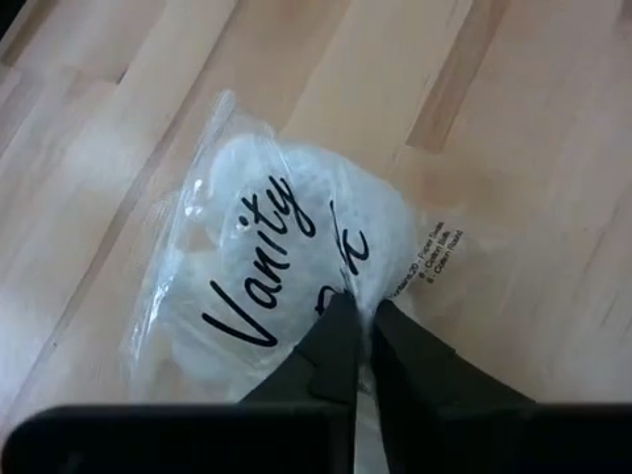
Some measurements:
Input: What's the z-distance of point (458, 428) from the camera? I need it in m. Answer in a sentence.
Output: Its depth is about 0.051 metres.
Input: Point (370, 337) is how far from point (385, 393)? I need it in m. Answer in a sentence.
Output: It's about 0.013 metres.
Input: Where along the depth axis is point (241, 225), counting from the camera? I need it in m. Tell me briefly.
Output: Looks like 0.131 metres.
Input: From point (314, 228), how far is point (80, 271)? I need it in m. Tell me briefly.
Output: Just about 0.114 metres.
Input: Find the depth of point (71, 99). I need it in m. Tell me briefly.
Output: Close to 0.219 metres.
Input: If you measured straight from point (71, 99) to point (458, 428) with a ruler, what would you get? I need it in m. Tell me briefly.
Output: Just about 0.239 metres.
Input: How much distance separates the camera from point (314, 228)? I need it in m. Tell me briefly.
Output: 0.128 metres from the camera.
